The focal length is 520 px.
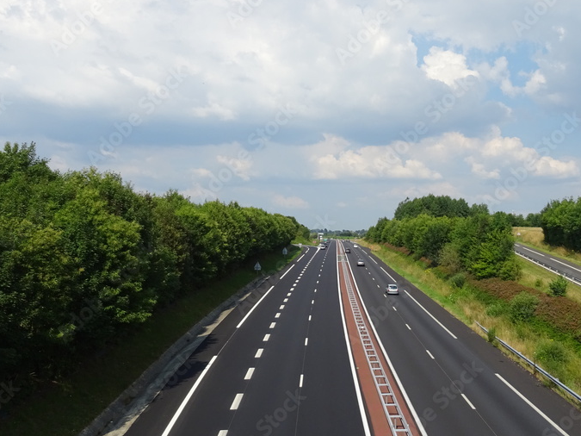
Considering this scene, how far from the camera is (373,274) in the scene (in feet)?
243

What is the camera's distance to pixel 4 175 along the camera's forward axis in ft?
104

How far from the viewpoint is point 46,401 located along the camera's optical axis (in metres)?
18.9

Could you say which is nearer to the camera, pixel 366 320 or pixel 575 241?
pixel 366 320

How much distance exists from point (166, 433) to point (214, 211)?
3577cm

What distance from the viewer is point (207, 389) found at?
22.3 meters

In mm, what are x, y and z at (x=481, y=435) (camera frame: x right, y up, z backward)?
(6368, -7206, -17296)

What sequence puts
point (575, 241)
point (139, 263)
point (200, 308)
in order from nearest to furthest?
1. point (139, 263)
2. point (200, 308)
3. point (575, 241)

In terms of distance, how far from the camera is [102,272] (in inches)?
842

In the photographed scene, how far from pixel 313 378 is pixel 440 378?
5764mm

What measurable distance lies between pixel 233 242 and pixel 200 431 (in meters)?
36.4

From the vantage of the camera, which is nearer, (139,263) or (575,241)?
(139,263)

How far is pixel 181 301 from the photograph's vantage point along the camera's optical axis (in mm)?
39243

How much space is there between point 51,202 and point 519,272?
1529 inches

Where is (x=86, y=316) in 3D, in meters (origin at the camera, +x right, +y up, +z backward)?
(-7.81, -3.76, -20.88)

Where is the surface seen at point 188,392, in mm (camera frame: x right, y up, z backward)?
(-4117, -7121, -22123)

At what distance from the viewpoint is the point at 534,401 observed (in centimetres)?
2089

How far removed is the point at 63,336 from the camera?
58.5ft

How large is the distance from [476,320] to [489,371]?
479 inches

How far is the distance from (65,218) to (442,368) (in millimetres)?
18384

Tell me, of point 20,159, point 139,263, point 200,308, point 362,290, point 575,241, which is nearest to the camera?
point 139,263

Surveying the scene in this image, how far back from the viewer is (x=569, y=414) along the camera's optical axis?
1975 cm

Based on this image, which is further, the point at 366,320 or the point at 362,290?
the point at 362,290
